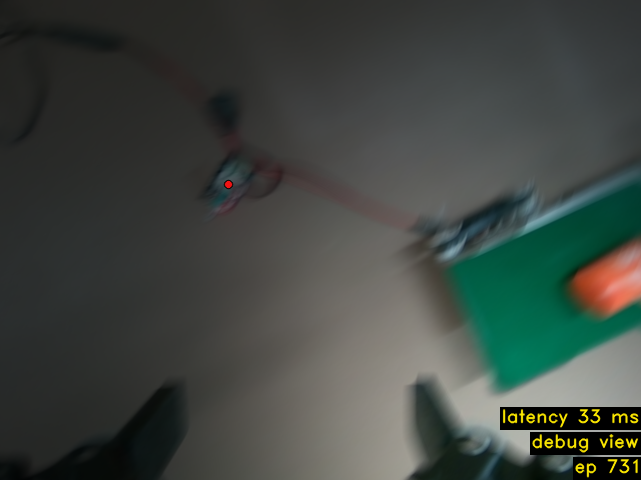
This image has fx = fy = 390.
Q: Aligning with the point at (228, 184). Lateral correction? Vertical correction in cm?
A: left by 9 cm, up by 10 cm
